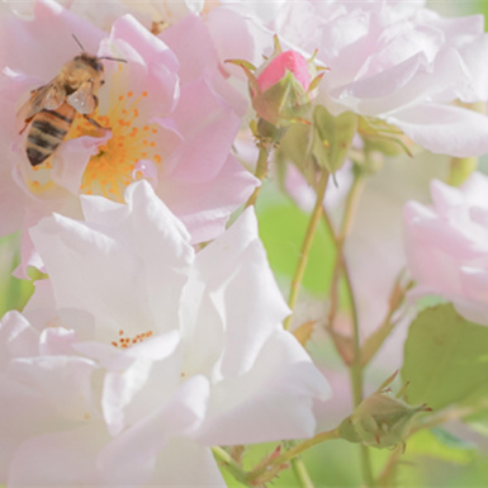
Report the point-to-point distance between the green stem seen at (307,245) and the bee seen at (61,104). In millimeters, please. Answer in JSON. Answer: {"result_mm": 35}
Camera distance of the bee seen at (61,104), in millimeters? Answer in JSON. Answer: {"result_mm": 144}
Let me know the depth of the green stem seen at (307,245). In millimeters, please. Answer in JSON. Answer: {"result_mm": 153}
